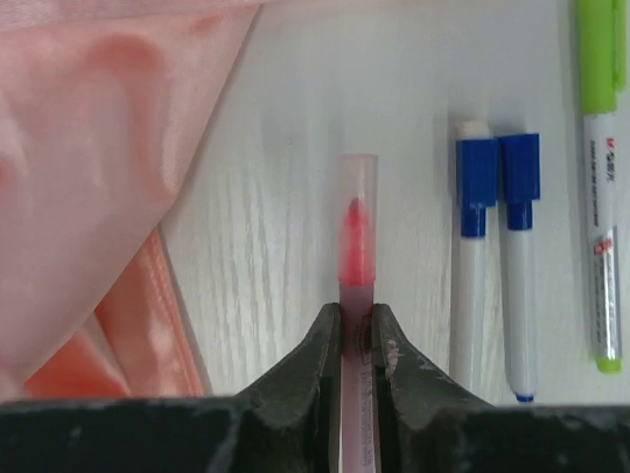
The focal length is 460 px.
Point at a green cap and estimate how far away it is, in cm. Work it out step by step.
Pixel: (602, 5)
Edges: (580, 50), (625, 50)
Span in the image = 625 - 580 = 45 px
Physical span ~ 1.4 cm
Depth = focal length * physical span / span in the image = 460 * 1.4 / 45 = 14.3 cm
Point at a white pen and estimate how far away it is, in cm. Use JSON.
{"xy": [518, 150], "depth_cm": 15.5}
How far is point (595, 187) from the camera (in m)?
0.162
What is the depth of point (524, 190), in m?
0.158
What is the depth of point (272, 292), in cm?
17.4
